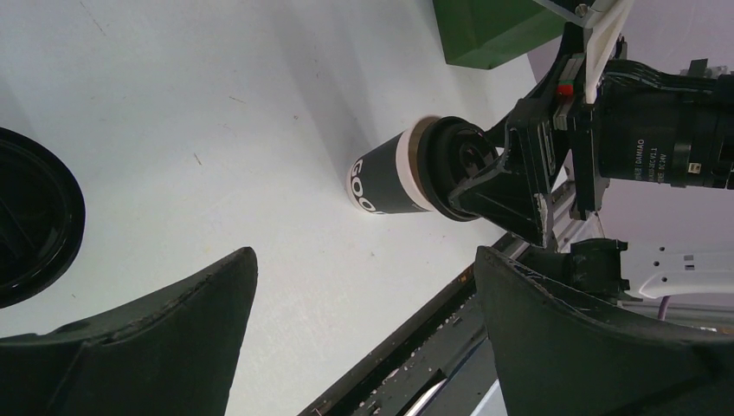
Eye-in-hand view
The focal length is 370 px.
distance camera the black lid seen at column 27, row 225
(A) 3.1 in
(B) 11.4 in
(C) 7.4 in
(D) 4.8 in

C

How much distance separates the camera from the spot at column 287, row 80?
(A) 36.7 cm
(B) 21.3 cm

A

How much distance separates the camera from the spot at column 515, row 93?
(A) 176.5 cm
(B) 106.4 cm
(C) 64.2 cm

C

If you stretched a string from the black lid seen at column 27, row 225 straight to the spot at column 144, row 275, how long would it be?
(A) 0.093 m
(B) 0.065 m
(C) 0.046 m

A

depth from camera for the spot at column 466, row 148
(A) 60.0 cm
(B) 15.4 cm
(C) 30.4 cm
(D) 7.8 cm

C

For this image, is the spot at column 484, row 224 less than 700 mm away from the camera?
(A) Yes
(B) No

A

